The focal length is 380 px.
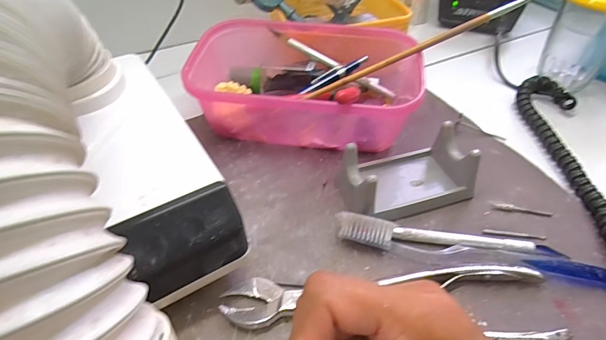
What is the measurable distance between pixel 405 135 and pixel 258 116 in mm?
136

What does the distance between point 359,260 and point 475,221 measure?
9.5 cm

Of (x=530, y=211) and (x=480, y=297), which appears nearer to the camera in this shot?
(x=480, y=297)

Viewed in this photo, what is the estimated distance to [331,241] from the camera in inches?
10.43

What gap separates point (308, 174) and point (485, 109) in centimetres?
22.4

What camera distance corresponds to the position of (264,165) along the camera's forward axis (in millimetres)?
319

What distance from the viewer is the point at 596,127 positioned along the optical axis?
1.190ft

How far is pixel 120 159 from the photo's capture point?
225 mm

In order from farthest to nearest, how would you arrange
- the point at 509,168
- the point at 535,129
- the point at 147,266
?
the point at 535,129
the point at 509,168
the point at 147,266

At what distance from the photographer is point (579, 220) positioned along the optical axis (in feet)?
0.916

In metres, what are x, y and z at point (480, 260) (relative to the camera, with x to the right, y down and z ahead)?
(0.117, 0.060, 0.249)

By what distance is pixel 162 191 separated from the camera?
0.686 feet

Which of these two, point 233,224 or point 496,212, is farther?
point 496,212

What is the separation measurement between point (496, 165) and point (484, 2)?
26.2 cm

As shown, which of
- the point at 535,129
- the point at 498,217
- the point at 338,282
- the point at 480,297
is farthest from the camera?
the point at 535,129

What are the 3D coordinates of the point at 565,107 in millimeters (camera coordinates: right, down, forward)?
(261, -63, 375)

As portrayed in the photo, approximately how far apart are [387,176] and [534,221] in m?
0.112

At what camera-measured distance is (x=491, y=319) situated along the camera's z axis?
22.6 centimetres

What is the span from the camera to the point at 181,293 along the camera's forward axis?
214mm

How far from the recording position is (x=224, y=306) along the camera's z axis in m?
0.224

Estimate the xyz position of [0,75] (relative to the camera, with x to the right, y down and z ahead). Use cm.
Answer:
(-8.4, -2.6, 10.5)

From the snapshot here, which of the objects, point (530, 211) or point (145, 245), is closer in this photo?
point (145, 245)

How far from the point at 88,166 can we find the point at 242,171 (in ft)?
0.400
